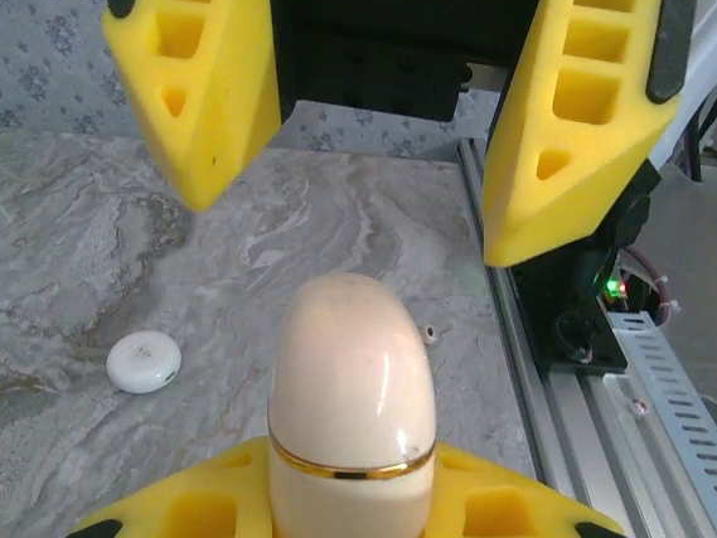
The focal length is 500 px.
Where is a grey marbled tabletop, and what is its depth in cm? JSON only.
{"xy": [43, 236], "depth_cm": 47.0}
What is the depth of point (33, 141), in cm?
61.5
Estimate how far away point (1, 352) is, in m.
0.362
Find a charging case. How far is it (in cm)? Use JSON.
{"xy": [352, 412], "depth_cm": 5.6}
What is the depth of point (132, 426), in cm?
32.2
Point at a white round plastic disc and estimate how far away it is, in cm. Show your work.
Pixel: (143, 362)
Opposite edges: (106, 362), (180, 362)
Size in pixels = 180 - 106 = 74 px
True size: about 4.9 cm
Depth = focal length * true size / size in pixels = 500 * 4.9 / 74 = 33.1 cm
